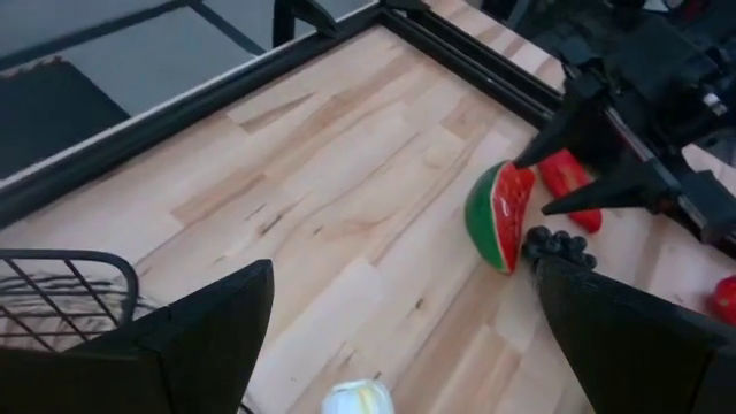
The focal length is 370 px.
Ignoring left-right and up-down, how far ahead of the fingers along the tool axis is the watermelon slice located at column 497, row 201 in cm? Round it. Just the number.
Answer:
27
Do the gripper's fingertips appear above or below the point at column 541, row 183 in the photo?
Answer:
below
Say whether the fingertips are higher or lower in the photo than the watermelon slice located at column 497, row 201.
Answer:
lower
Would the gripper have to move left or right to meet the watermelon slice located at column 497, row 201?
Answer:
right
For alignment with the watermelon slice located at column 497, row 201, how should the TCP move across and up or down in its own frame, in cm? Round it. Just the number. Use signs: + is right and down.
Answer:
(12, 7)
